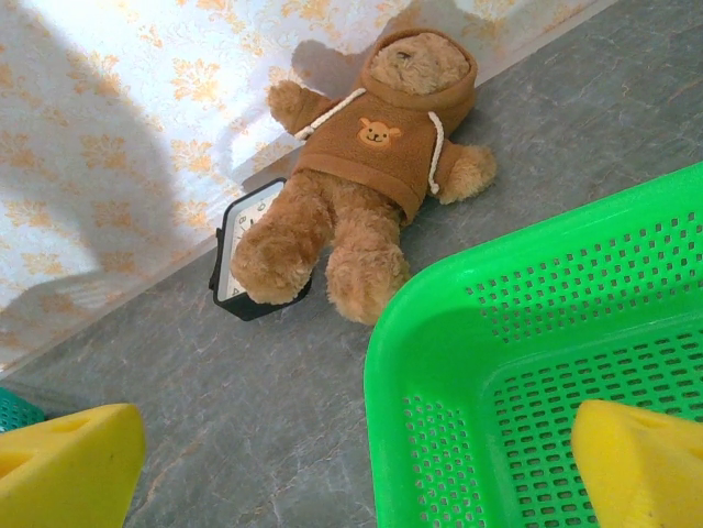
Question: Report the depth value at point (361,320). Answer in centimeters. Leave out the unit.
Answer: 30.5

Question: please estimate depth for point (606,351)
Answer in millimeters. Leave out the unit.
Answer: 271

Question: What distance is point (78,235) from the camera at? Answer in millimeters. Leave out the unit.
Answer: 566

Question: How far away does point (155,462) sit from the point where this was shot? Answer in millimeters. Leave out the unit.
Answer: 438

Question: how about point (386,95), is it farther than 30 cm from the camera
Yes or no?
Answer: Yes.

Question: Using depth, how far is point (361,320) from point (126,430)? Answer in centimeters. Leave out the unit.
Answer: 22.3

